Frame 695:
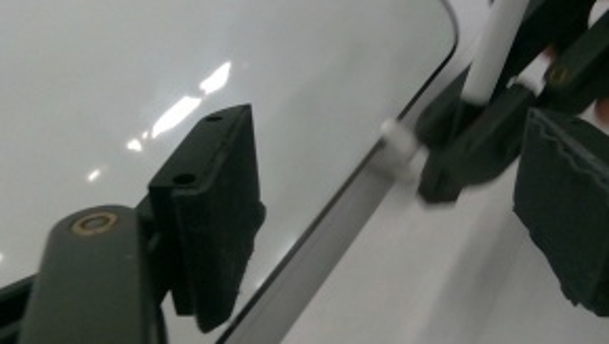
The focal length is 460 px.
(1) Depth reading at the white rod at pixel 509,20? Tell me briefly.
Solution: Roughly 13.8cm from the viewpoint.
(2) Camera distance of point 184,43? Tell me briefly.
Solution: Around 21.2cm.
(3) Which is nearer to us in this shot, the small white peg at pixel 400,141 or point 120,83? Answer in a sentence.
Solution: Point 120,83 is nearer.
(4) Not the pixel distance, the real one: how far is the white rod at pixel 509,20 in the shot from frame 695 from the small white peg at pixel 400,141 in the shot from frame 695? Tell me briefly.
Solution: Just about 10.5cm.
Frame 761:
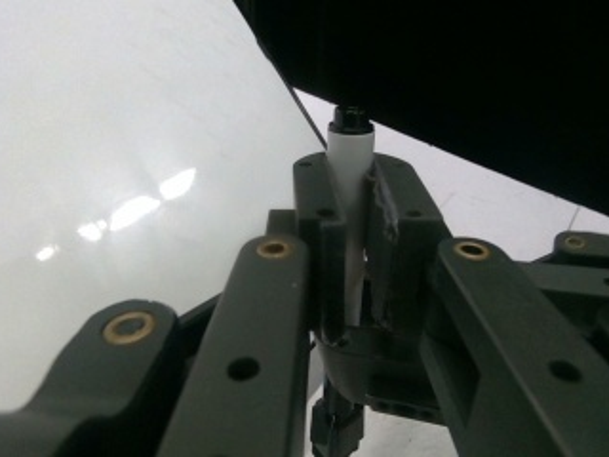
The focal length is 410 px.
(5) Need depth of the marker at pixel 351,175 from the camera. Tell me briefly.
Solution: 10.2cm or so.
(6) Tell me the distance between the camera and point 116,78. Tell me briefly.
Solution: Depth: 18.3cm.
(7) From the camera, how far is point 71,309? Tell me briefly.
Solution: Looks like 15.1cm.
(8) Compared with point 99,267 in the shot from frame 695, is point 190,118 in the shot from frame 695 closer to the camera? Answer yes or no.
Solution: no
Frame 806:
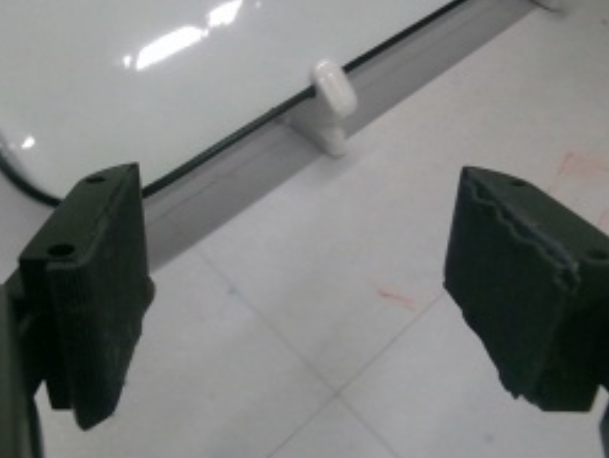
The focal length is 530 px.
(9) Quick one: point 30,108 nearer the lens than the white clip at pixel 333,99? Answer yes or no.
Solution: yes
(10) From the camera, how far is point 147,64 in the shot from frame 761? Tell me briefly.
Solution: Roughly 19.3cm.
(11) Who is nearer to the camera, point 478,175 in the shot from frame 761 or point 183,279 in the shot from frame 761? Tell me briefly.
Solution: point 183,279 in the shot from frame 761
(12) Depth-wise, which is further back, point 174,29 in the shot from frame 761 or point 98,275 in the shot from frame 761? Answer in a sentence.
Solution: Point 174,29 in the shot from frame 761 is further away.
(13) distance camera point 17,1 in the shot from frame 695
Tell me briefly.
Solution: About 18.8cm.
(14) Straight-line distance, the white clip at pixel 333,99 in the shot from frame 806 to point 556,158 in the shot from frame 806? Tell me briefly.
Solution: Around 10.7cm.
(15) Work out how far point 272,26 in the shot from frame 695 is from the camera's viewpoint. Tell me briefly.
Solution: 23.3cm from the camera.
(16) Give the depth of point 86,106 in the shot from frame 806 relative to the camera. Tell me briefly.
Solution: 16.2cm or so.
